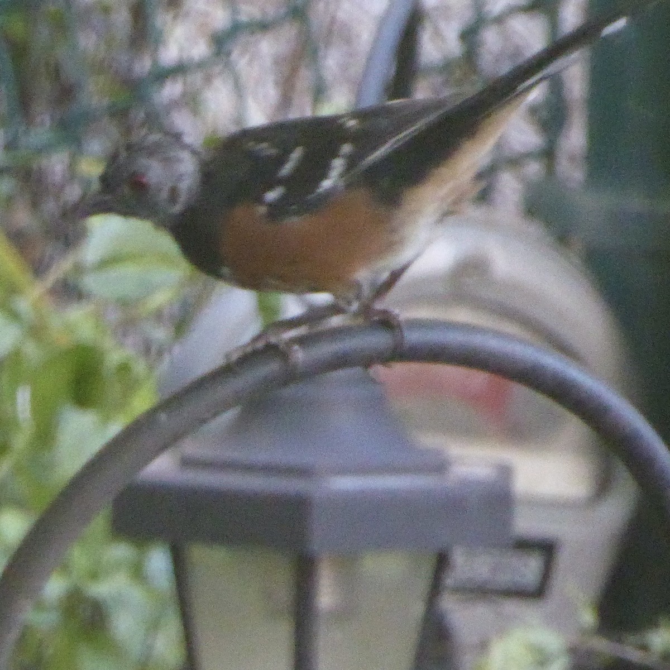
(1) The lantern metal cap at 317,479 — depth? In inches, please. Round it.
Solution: 23
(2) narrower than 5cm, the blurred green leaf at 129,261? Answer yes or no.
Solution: yes
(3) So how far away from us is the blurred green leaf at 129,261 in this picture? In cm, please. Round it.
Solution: 83
